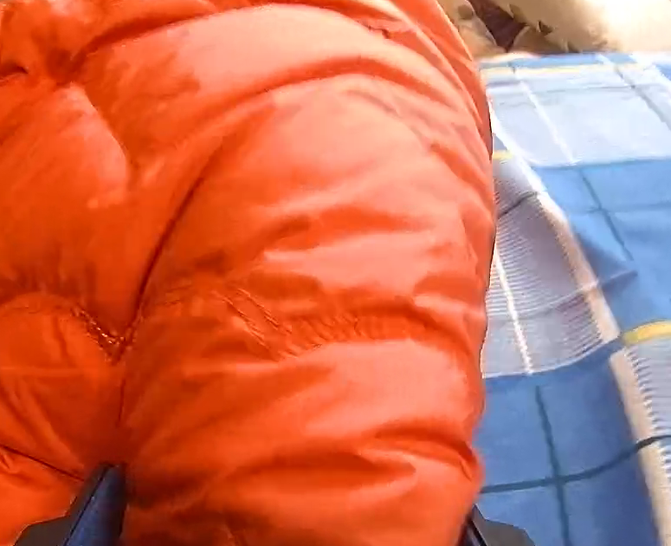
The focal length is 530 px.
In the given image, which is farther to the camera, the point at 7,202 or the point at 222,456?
the point at 7,202

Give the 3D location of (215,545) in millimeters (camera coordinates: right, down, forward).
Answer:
(-19, 43, 76)

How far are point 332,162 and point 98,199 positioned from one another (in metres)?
0.052

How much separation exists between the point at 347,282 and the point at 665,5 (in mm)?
762

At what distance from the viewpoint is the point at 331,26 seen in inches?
5.27

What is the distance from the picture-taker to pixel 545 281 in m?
0.244

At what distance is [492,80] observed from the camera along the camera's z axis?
16.45 inches

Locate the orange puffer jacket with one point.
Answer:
(191,247)

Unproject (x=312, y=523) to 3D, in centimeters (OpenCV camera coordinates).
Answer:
(-0.3, 3.7, 7.4)

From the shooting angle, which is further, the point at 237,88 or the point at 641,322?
the point at 641,322

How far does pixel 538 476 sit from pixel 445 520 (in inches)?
4.37

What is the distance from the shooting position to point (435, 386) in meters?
0.091

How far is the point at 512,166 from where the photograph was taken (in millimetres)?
315

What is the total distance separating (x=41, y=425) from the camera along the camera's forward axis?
0.343 ft

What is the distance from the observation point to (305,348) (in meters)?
0.089

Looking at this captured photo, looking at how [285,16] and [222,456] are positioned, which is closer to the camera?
[222,456]

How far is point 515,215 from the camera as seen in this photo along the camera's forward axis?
0.283m

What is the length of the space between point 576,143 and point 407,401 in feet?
0.997
